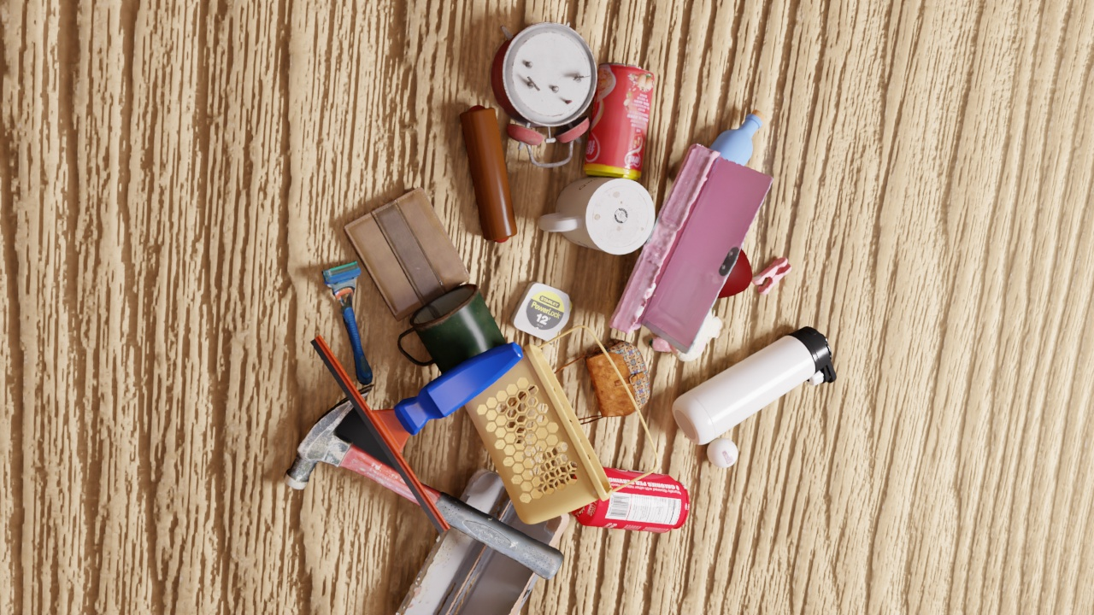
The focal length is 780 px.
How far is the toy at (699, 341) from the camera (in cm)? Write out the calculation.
Endpoints: (655, 351), (720, 319)
Real size ~ 9.2 cm
Size in the image = sqrt((720 - 655)**2 + (351 - 319)**2) = 72 px
Depth = focal length * real size / size in the image = 780 * 9.2 / 72 = 99.7 cm
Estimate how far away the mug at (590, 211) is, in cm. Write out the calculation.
Endpoints: (540, 216), (655, 216)
Real size ~ 13.2 cm
Size in the image = 655 - 540 = 115 px
Depth = focal length * real size / size in the image = 780 * 13.2 / 115 = 89.5 cm
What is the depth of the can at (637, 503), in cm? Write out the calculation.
Endpoints: (570, 512), (682, 525)
Real size ~ 14.3 cm
Size in the image = sqrt((682 - 570)**2 + (525 - 512)**2) = 113 px
Depth = focal length * real size / size in the image = 780 * 14.3 / 113 = 98.7 cm
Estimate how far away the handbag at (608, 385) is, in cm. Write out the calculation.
Endpoints: (581, 421), (650, 384)
Real size ~ 9.7 cm
Size in the image = sqrt((650 - 581)**2 + (421 - 384)**2) = 78 px
Depth = focal length * real size / size in the image = 780 * 9.7 / 78 = 97.0 cm
